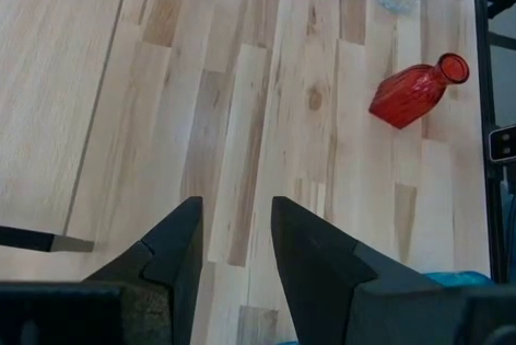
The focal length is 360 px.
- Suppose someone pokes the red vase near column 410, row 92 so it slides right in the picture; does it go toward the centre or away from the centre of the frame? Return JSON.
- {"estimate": "away from the centre"}
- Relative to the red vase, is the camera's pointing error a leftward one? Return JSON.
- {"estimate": "yes"}
